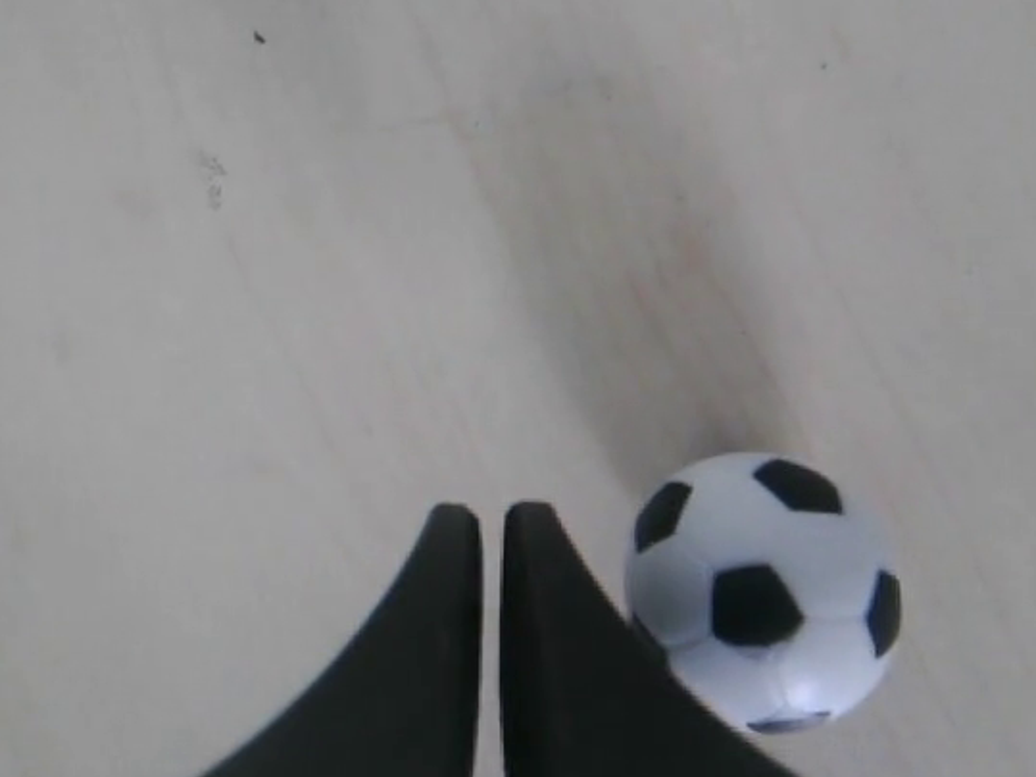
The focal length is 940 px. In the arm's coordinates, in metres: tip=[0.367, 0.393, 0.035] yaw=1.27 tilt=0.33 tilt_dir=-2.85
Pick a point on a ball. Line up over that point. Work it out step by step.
Ball: pixel (762, 581)
Going straight down, the gripper lands at: (525, 505)
Offset right in the image ≈ 0.032 m
Offset up in the image ≈ 0.004 m
Image right, in the arm's axes = (cos(yaw), sin(yaw)) = (cos(1.27), sin(1.27)) = (0.296, 0.955)
Image up, in the arm's axes = (-sin(yaw), cos(yaw)) = (-0.955, 0.296)
Move = offset right × image right + offset up × image up = 0.032 × (0.296, 0.955) + 0.004 × (-0.955, 0.296) = (0.006, 0.032) m
New position = tip + move = (0.367, 0.393) + (0.006, 0.032) = (0.373, 0.425) m
Distance to move = √(0.006² + 0.032²) = 0.033 m
Lined up before the move (within 0.02 m)? 0.033 ≥ 0.02, so no
